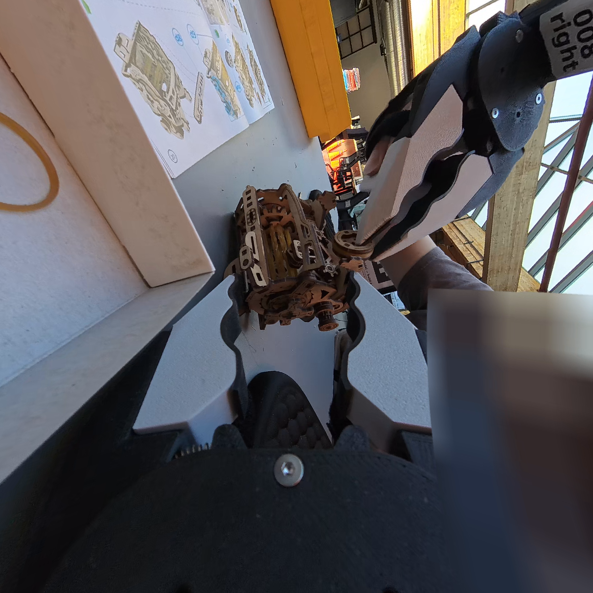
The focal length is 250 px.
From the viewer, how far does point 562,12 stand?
134 mm

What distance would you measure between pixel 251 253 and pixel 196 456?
96 millimetres

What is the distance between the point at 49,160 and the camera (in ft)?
0.26

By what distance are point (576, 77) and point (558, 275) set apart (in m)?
3.12

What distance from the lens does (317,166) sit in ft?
2.15

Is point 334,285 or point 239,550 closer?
point 239,550

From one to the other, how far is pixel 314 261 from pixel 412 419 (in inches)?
3.68

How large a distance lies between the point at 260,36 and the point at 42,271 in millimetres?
462

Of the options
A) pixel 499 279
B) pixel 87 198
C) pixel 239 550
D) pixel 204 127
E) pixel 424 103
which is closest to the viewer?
pixel 239 550

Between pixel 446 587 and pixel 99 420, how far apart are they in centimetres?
7.8

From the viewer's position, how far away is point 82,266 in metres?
0.08

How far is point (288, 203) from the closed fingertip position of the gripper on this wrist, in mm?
50

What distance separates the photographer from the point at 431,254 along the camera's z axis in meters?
0.42

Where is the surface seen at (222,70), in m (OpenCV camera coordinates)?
(-0.058, -0.178, 0.196)

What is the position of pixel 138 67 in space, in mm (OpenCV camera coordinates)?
(-78, -112, 122)

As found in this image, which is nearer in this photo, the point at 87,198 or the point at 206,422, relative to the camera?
the point at 206,422

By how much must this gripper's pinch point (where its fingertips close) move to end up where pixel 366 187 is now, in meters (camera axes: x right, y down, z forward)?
(0.052, -0.065, 0.029)

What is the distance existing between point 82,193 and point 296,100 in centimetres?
60.2

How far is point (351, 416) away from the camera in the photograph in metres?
0.07

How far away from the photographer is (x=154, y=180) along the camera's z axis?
83mm

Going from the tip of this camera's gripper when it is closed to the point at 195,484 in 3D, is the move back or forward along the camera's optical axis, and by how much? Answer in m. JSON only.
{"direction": "back", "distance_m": 0.105}

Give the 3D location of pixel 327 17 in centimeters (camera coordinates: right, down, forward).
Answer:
(5.8, -51.3, 45.7)

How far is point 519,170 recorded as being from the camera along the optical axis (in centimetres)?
392.1

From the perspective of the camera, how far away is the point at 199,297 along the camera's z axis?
134 millimetres

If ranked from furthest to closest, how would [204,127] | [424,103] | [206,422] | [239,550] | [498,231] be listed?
[498,231] > [204,127] > [424,103] > [206,422] > [239,550]

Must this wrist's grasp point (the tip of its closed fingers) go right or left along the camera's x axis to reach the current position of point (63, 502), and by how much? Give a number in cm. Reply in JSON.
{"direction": "left", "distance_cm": 4.6}

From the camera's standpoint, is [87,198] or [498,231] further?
[498,231]
